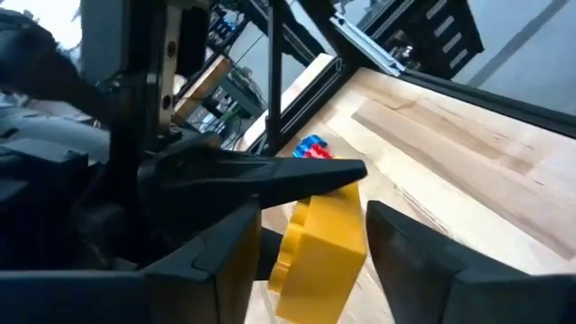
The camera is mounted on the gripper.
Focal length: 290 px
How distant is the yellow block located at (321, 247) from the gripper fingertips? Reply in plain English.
Around 1.1 inches to the yellow block located at (321, 247).

